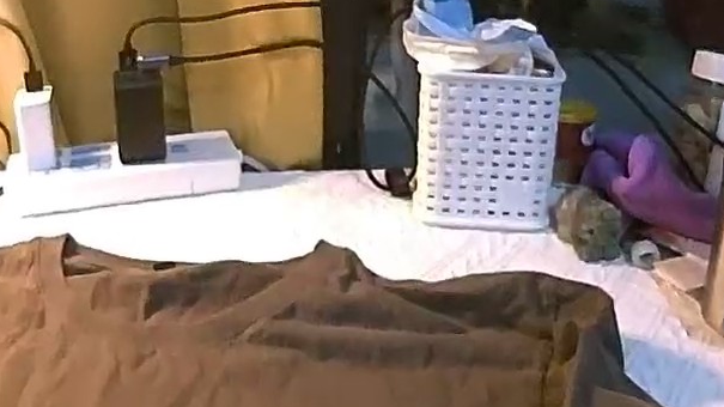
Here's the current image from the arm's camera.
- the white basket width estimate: 9 cm
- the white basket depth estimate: 49 cm
